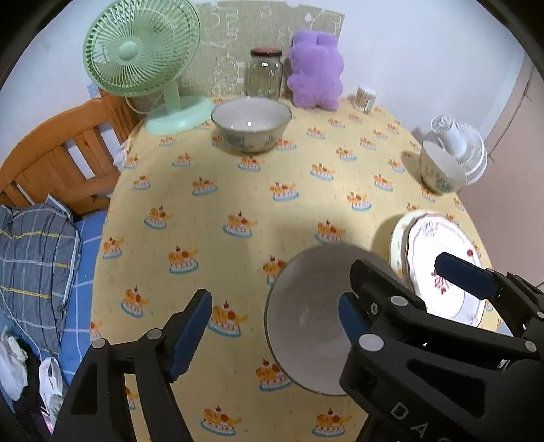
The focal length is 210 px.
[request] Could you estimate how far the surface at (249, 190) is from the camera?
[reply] 11.4 in.
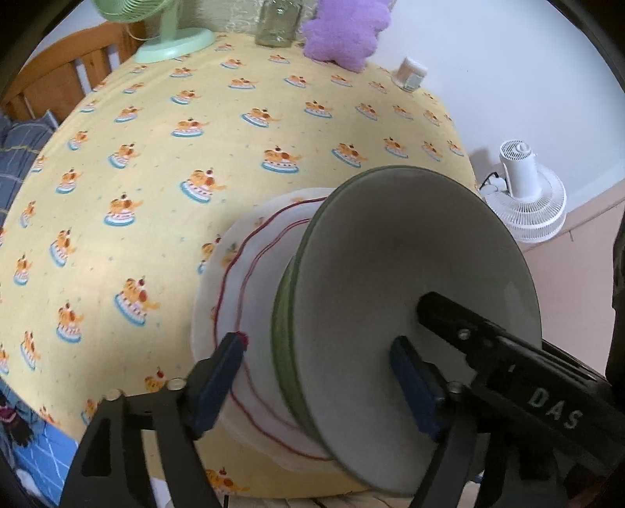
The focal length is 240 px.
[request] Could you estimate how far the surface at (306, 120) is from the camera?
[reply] 9.8 in.
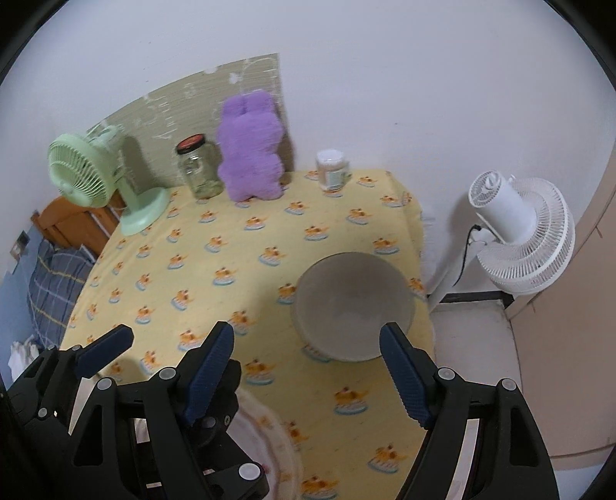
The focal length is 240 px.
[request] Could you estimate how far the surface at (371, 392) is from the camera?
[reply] 9.3 in.
